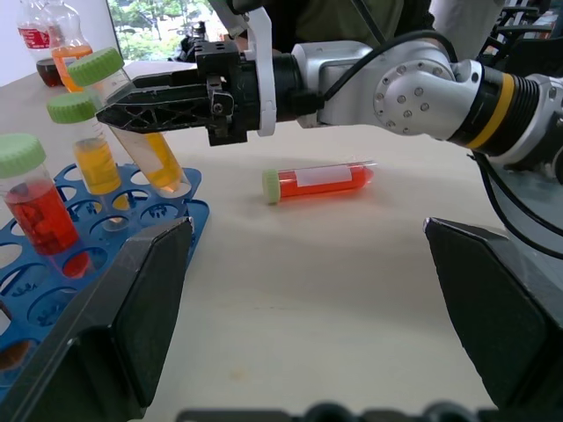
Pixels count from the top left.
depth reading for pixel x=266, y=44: 222 mm
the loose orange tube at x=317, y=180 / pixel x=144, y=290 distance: 277 mm
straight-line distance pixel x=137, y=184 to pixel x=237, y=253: 121 mm
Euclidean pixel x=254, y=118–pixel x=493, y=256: 195 mm
